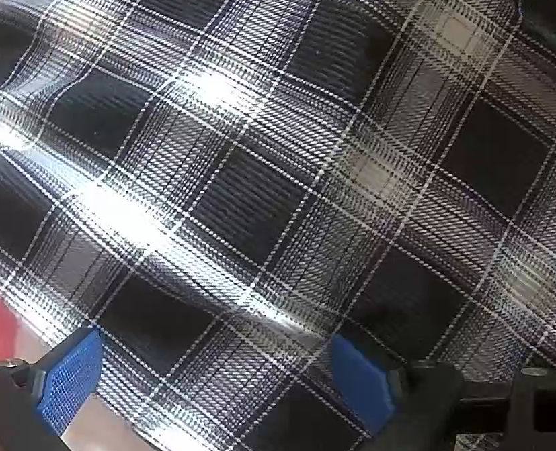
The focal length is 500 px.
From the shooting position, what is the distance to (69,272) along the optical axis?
16.4cm

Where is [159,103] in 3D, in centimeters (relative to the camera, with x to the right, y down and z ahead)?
(-4.1, -4.3, 16.8)

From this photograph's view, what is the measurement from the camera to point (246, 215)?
0.529ft

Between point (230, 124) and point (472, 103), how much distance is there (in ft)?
0.261

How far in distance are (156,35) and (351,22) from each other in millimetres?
71

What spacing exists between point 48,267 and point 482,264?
146mm

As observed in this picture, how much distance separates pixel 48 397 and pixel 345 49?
0.434 feet

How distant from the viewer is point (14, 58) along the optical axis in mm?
188

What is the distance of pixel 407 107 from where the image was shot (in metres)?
0.154

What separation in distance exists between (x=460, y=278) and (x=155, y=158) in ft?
0.352

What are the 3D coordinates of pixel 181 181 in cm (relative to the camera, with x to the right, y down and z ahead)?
(-3.2, -1.5, 16.6)

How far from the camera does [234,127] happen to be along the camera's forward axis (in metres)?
0.163

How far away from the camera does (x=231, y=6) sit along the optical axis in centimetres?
16.9

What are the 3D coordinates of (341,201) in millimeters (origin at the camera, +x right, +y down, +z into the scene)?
(20, -8, 156)

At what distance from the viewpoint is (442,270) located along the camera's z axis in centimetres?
15.1

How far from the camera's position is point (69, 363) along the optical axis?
0.338ft

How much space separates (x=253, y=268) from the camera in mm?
159

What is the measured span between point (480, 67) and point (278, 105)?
0.225 feet
